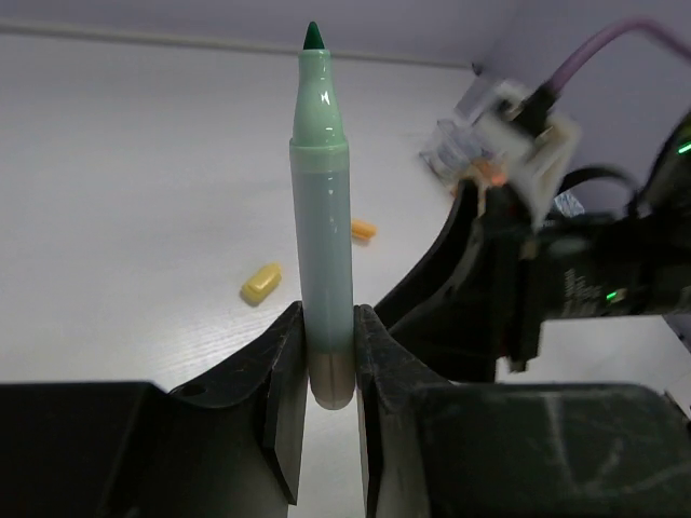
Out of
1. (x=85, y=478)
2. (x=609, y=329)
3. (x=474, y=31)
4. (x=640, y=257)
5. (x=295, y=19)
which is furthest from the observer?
(x=474, y=31)

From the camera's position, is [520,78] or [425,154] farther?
[520,78]

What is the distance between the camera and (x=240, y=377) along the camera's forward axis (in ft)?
0.271

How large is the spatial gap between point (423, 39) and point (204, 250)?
0.639 m

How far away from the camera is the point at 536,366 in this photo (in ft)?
1.731

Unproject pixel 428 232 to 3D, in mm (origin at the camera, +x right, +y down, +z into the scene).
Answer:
(109, -45, 579)

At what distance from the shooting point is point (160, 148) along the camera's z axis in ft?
1.573

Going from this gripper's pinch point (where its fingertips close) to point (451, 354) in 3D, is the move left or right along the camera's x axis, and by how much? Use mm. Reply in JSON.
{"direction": "right", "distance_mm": 64}

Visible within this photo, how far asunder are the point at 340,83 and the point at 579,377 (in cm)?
55.9

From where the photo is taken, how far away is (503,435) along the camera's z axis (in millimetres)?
33

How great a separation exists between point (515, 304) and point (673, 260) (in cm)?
8.1

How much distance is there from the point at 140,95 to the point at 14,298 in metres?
0.287

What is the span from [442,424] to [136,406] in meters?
0.025

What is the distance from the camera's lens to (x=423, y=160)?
25.99 inches

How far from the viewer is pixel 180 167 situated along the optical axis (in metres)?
0.476

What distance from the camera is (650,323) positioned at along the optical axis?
2.195 feet

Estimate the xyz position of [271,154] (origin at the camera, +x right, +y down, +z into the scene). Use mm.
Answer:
(-99, -141, 540)

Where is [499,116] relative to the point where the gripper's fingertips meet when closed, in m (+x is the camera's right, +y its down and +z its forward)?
(0.075, -0.085, 0.043)

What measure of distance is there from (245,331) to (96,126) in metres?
0.287

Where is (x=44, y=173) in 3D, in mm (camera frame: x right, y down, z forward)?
(-299, -91, 411)

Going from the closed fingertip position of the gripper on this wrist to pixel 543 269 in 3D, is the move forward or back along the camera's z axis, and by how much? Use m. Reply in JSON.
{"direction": "forward", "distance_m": 0.055}

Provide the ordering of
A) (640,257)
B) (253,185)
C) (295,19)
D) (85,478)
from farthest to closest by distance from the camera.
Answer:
(295,19)
(253,185)
(640,257)
(85,478)

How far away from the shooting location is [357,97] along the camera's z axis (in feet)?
2.232

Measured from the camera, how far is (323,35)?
0.708 metres

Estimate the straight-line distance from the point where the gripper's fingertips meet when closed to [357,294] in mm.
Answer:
331

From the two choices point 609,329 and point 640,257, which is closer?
point 640,257

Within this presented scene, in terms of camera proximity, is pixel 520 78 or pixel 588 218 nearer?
pixel 588 218
